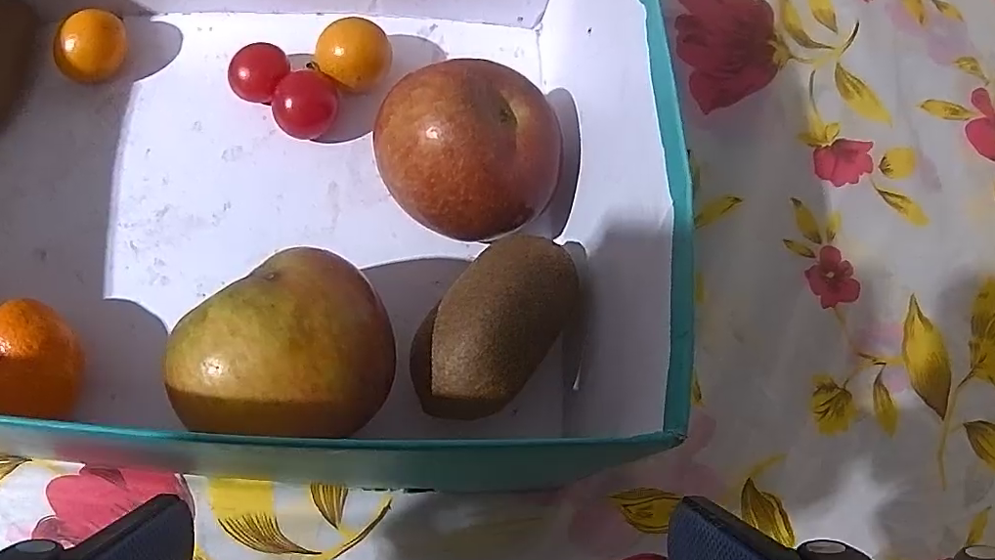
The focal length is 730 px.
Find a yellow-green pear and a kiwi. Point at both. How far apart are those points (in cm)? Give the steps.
Yellow-green pear: at (282, 343), depth ≈ 19.1 cm
Kiwi: at (497, 328), depth ≈ 22.1 cm
Difference across the image ≈ 6.0 cm
Depth difference = 22.1 − 19.1 = 3.0 cm
Total distance = √(difference across the image² + depth difference²) = √(6.0² + 3.0²) = 6.7 cm
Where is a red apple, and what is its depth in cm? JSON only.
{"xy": [468, 148], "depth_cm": 23.3}
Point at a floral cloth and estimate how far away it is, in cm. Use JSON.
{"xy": [957, 255], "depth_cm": 30.0}
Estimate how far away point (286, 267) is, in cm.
20.5
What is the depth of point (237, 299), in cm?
19.6
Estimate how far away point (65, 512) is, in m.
0.235
